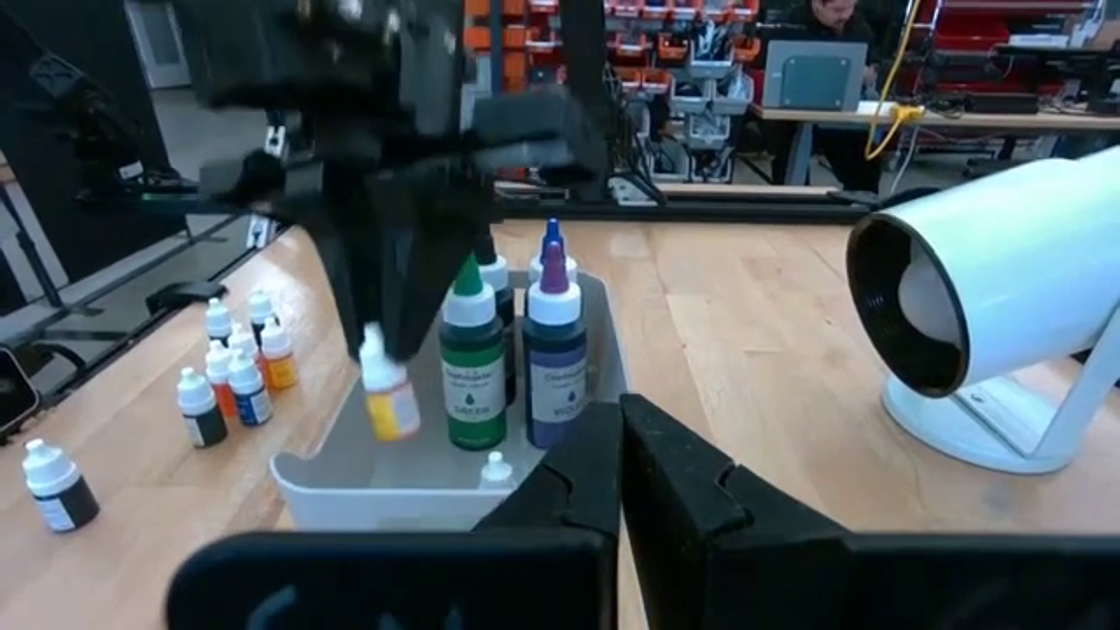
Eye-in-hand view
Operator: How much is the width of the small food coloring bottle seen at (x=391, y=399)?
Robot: 1.7 cm
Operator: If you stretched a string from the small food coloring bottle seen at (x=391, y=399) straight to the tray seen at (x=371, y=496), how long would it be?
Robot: 4.9 cm
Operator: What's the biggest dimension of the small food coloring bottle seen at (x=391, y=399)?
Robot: 4.9 cm
